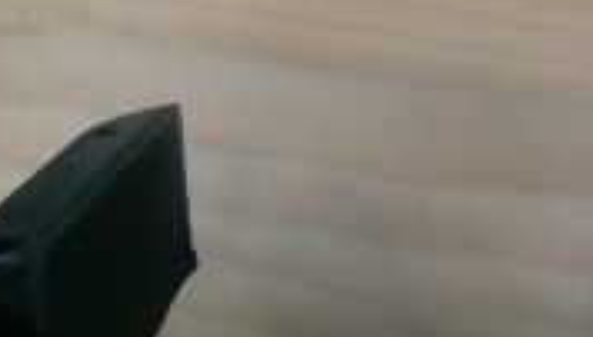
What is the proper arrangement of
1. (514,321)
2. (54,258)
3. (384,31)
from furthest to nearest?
(384,31)
(514,321)
(54,258)

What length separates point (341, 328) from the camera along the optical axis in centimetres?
11.9

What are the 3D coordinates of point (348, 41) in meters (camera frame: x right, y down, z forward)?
(0.010, -0.025, 0.141)

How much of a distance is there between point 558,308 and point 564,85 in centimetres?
4.2

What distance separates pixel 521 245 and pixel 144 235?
0.208 ft

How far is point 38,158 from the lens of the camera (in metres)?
0.140

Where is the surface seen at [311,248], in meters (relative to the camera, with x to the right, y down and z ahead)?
(0.003, 0.013, 0.125)

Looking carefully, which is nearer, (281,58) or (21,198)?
(21,198)

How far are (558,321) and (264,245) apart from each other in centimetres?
5.0

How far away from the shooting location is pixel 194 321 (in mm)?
123

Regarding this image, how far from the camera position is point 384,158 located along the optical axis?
0.130m

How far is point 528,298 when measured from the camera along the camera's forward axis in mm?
116

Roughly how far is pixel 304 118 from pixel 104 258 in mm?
63

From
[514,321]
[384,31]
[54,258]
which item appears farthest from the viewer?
[384,31]

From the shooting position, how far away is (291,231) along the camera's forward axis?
12.7 cm

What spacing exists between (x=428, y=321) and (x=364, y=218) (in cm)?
2.1

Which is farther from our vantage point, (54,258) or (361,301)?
(361,301)

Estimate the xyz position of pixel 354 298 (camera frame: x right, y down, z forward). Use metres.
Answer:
(0.010, 0.021, 0.120)

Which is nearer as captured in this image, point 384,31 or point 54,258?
point 54,258

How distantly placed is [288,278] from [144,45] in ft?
0.186

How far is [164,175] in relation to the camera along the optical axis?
0.306ft

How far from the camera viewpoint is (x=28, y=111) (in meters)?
0.145

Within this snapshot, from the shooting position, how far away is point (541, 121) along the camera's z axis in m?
0.127
